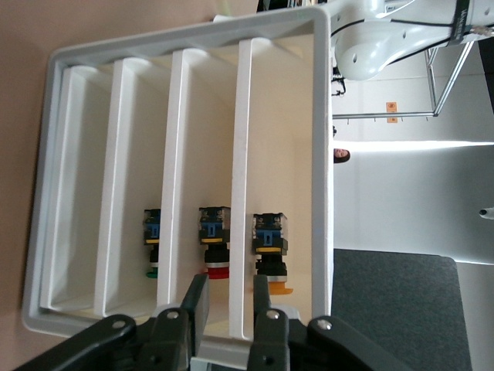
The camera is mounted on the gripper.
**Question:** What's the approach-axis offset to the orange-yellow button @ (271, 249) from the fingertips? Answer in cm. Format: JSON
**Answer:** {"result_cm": 11.9}

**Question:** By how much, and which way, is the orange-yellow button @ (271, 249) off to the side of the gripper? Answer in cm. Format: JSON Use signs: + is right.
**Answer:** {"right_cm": 3.1}

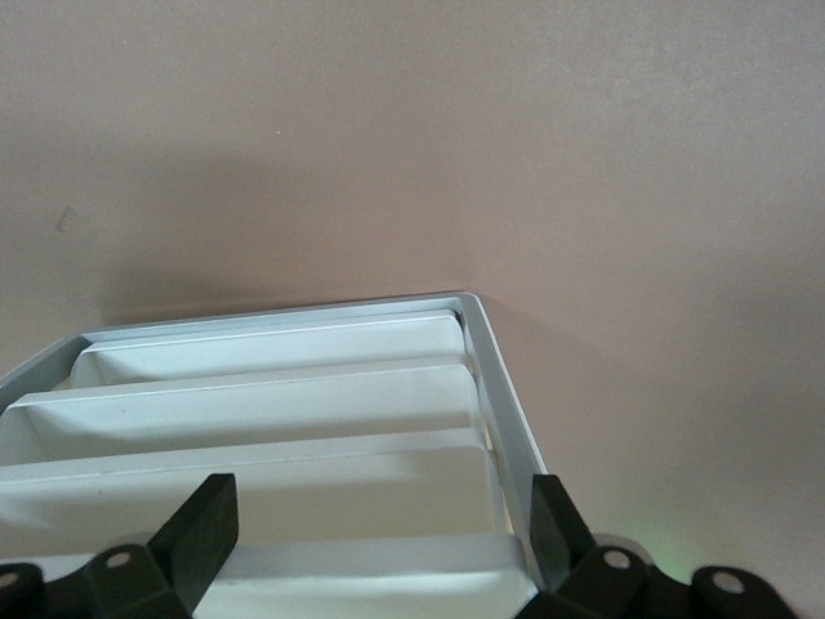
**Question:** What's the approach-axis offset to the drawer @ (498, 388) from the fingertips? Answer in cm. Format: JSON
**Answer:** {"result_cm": 5.5}

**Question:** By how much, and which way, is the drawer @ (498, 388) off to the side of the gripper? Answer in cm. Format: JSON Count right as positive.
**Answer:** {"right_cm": 4.6}

